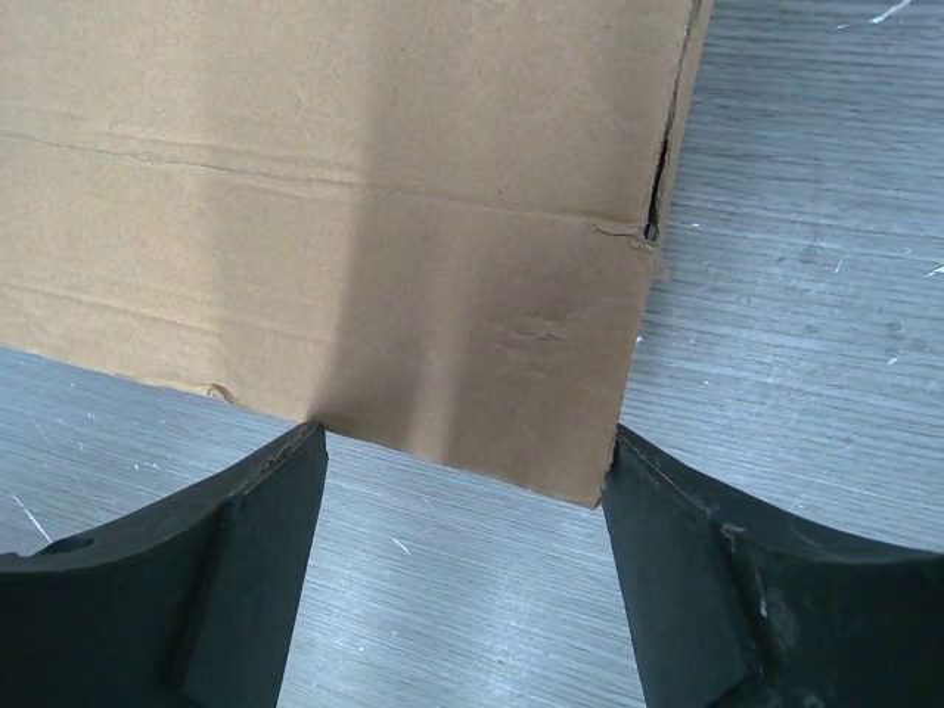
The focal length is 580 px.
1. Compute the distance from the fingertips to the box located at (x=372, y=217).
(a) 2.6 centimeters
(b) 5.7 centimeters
b
